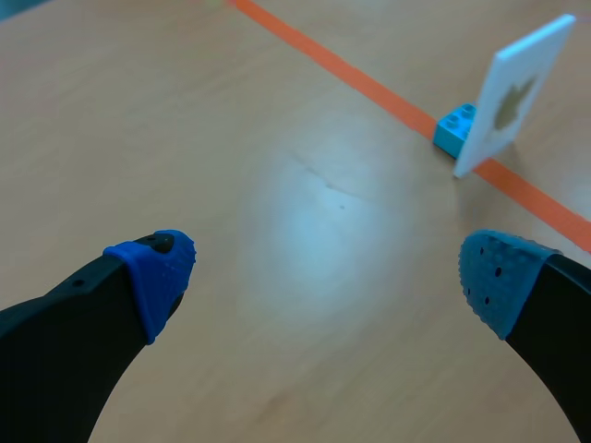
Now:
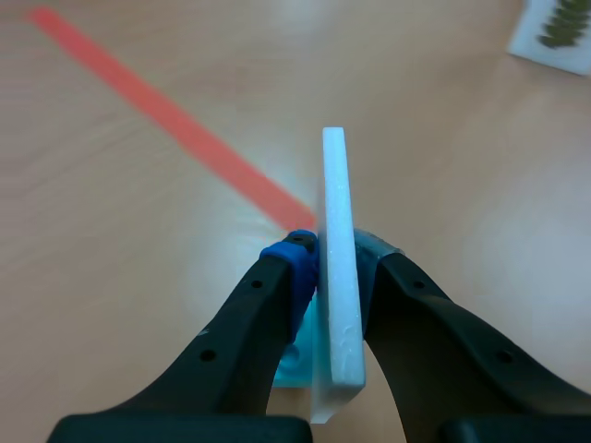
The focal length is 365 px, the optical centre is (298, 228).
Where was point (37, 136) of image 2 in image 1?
[218, 55]
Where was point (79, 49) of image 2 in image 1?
out of view
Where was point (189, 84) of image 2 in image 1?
[314, 20]
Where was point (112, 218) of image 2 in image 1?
[275, 102]
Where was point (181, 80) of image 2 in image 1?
[308, 18]
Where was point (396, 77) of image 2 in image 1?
[471, 11]
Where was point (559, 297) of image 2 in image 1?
[579, 153]
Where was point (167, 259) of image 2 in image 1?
[313, 124]
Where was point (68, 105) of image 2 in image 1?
[234, 36]
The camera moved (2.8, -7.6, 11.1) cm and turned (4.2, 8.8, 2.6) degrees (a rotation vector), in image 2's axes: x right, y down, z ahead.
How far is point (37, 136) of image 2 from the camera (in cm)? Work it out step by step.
In image 1: (218, 55)
Lens distortion: small
Without the rotation = (218, 55) rotated by (-4.2, -8.8, -2.6) degrees = (153, 84)
Shift in x = 153 - 37 = 116 px
Pixels from centre = 153 - 298 = -145 px
Depth = (focal length * move right - pixels from centre * move ahead) / shift = (365 * 2.8 - (-145) * 11.1) / 116 = (1022 - (-1609.5)) / 116 = 2631.5 / 116 = 22.7 cm
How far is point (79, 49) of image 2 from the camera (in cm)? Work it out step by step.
In image 1: out of view, so can't triangulate
Depth ~ 27.7 cm
